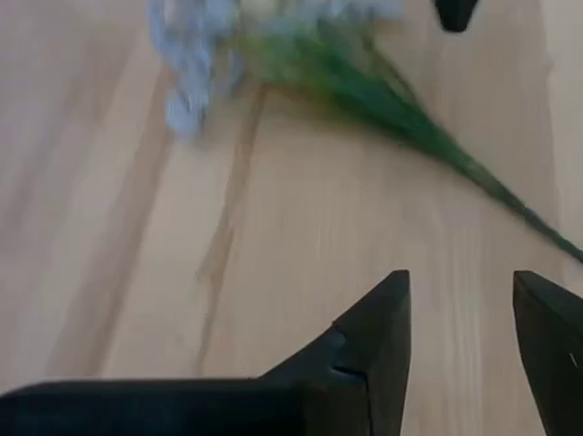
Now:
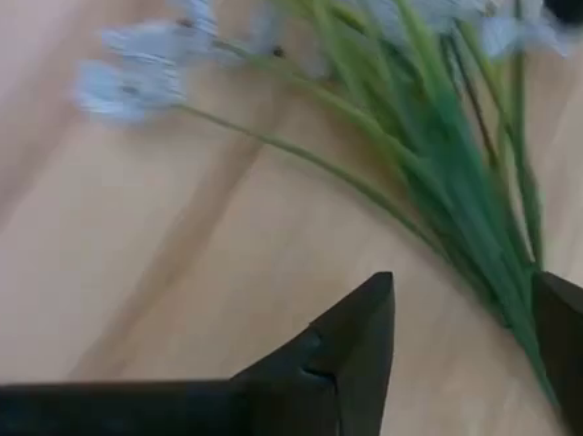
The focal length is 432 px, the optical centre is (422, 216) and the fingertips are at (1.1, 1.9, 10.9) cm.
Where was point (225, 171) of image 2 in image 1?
[238, 167]
